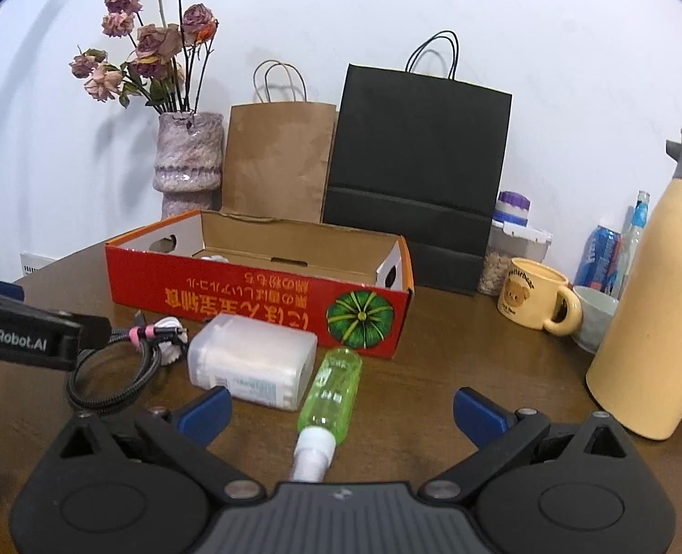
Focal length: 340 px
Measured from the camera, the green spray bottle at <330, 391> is 213 mm away.
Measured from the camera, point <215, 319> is 256 mm away.
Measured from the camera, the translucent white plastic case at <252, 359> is 223 mm away.
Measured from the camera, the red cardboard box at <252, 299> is 308 mm away.
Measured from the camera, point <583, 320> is 371 mm away.
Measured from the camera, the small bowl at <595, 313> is 354 mm away.
